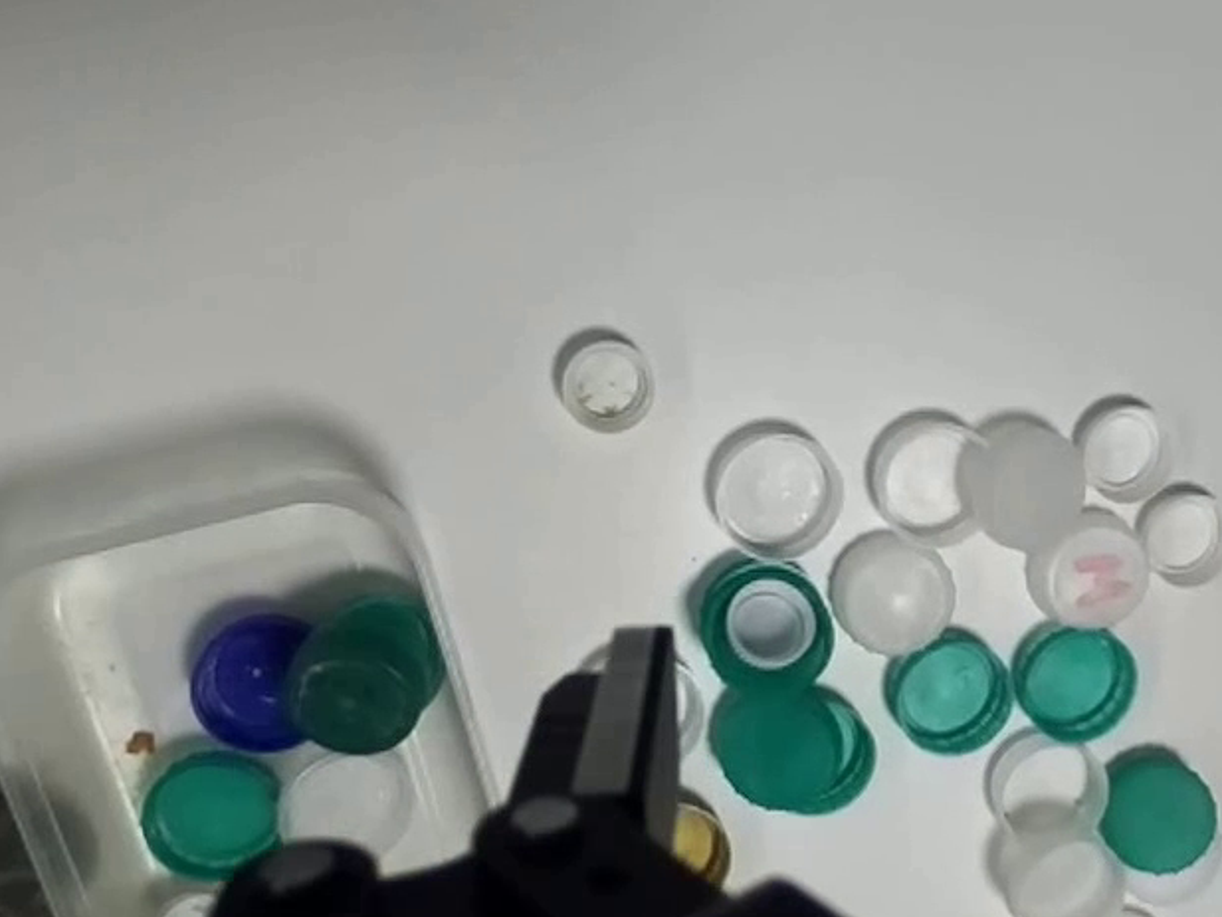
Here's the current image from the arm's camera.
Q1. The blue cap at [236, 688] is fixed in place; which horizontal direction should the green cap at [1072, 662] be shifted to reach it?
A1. left

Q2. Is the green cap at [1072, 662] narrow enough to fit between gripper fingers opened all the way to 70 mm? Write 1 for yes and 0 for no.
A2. 1

